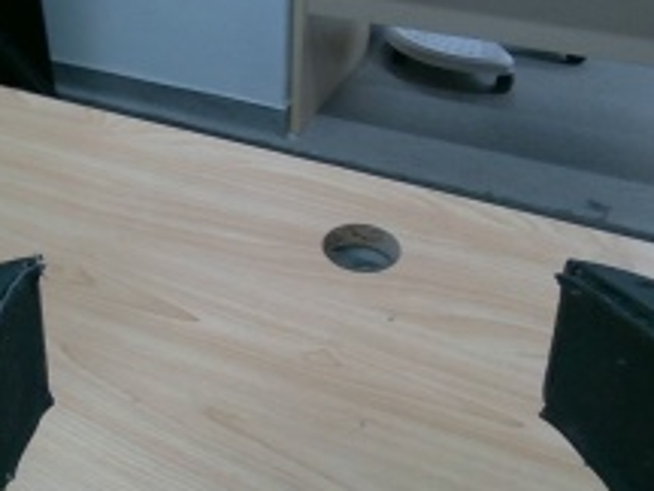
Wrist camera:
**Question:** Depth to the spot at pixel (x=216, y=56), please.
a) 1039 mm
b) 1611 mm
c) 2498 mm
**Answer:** b

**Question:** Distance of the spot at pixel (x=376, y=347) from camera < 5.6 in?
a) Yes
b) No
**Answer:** b

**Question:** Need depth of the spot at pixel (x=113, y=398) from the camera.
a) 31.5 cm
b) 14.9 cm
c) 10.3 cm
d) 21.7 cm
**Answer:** a

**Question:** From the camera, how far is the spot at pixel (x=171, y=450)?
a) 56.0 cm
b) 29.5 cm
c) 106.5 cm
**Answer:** b

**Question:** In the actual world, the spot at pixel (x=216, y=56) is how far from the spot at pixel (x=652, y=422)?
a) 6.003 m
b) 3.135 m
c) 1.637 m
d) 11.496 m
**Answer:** c

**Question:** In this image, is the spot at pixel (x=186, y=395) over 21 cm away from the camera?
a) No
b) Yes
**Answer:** b

